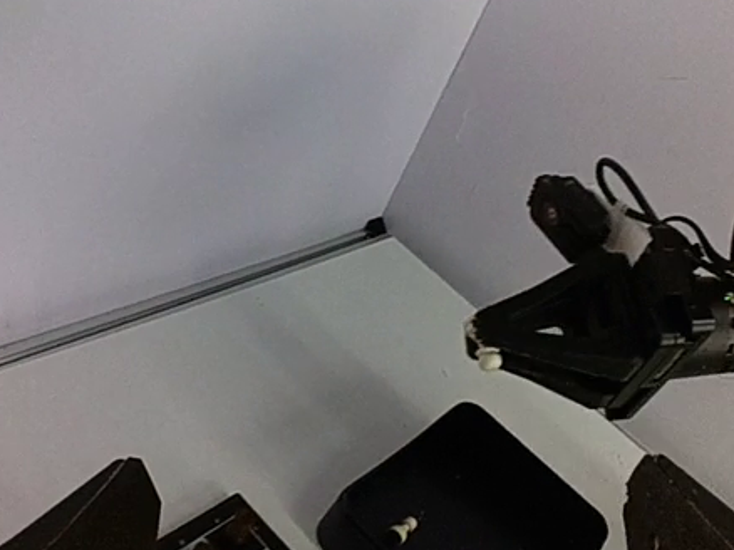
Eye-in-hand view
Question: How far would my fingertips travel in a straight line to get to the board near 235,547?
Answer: 320 mm from the fingertips.

